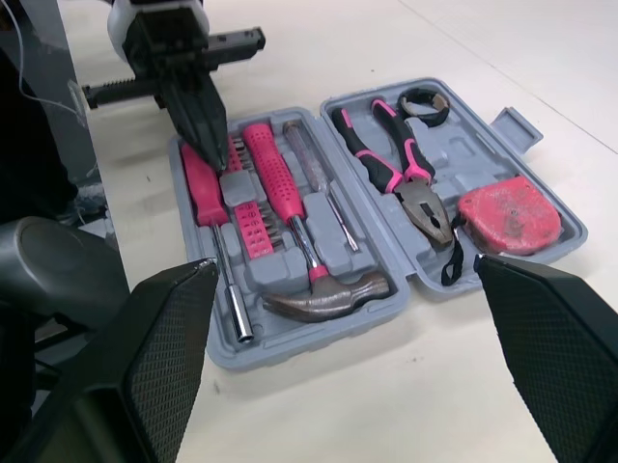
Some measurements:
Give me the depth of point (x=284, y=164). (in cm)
approx. 29.3cm
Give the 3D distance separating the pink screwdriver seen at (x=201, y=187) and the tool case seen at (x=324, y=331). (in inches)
approx. 5.4in
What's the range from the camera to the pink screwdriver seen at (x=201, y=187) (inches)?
approx. 10.7in
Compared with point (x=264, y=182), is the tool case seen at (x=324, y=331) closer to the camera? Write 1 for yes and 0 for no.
1
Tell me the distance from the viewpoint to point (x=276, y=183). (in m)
approx. 0.276m
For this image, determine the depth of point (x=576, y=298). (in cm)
approx. 6.8cm
